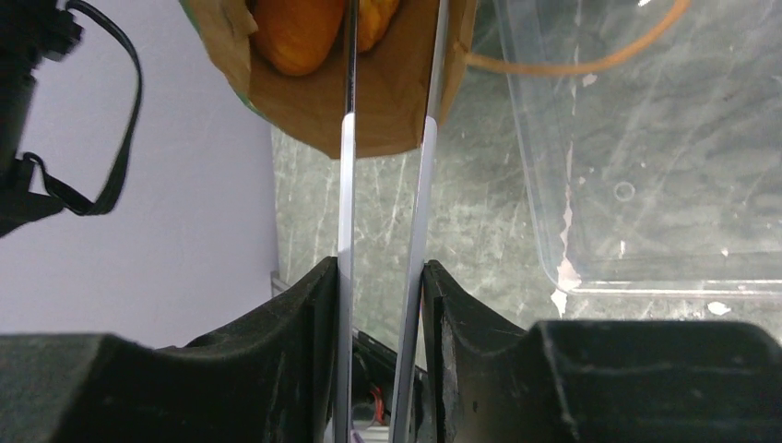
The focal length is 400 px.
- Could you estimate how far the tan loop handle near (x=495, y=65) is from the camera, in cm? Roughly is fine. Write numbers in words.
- twenty-nine centimetres
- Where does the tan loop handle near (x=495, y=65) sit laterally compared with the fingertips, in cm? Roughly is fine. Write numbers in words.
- right: eight centimetres
